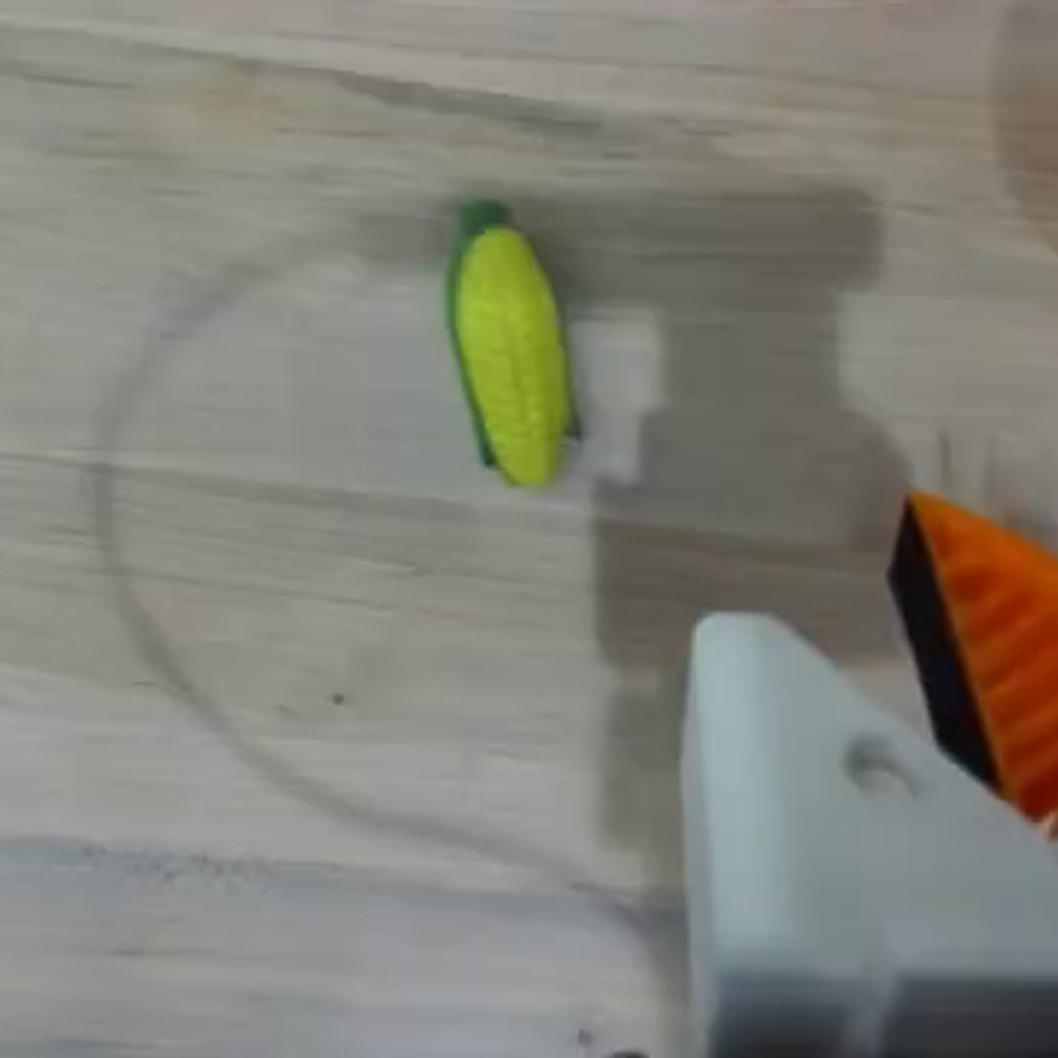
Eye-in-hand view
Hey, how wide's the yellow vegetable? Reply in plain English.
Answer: I'd put it at 3.3 centimeters.
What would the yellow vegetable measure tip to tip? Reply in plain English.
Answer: It's about 10.3 centimeters long.
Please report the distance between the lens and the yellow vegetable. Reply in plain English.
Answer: It's roughly 33.6 centimeters from the lens.
